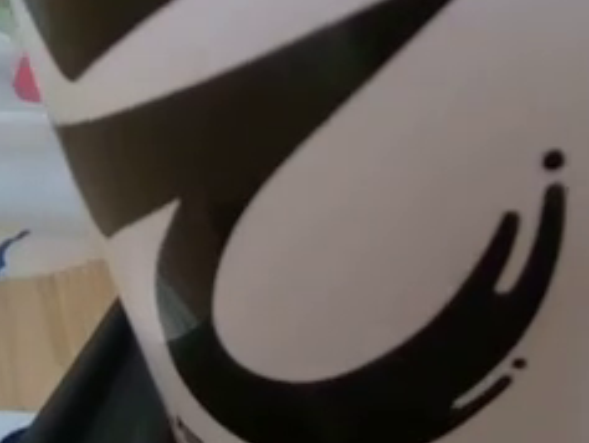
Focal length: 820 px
Need depth of point 538,235 from the camera. Give it in cm. Round it.
=> Roughly 5 cm.
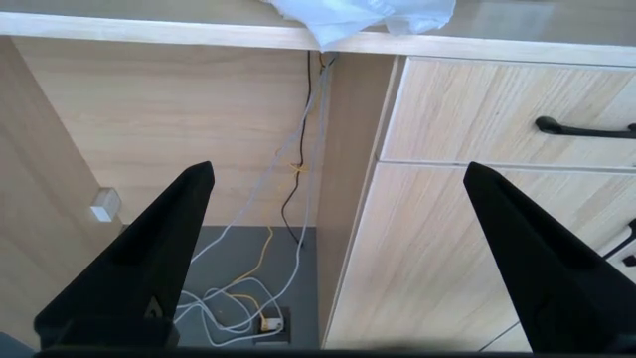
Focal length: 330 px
Need depth of point 241,306 from the camera. Give it in cm. Round it.
=> Roughly 108 cm.
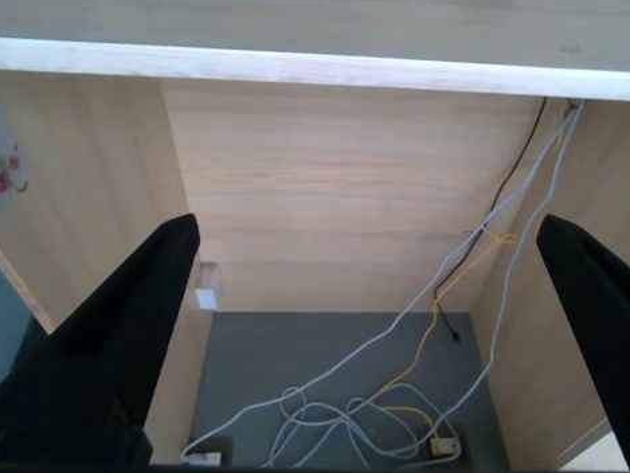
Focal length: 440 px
Need depth of point 410,432 from the camera. Give it in cm. Round it.
=> Roughly 105 cm.
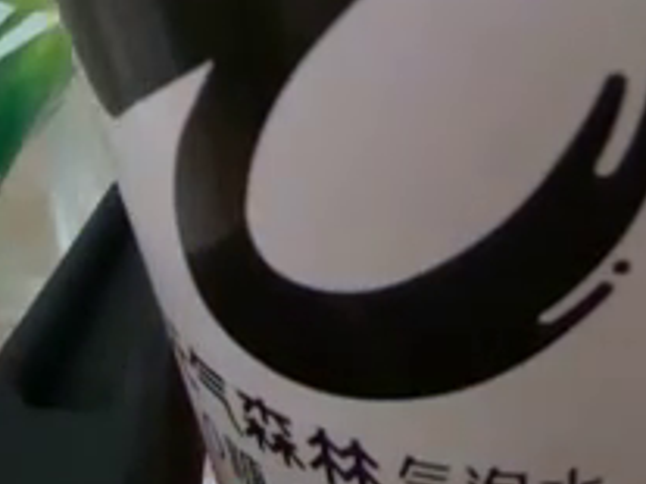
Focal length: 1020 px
Need depth of point 266,279 from the camera. Give it in cm. Round it.
=> Roughly 7 cm.
